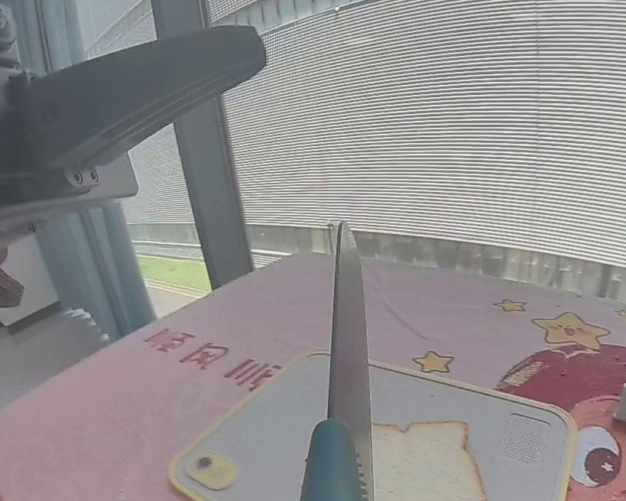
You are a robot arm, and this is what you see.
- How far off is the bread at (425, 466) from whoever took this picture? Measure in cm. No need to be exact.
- About 21 centimeters from the camera.
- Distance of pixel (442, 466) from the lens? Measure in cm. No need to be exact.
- Maybe 21 centimeters.
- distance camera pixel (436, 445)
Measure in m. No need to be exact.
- Close to 0.22 meters.
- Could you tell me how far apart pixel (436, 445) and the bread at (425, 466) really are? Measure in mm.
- Somewhere around 20 millimeters.
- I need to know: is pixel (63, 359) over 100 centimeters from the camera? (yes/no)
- yes
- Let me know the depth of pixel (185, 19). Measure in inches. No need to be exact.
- Depth: 49 inches.
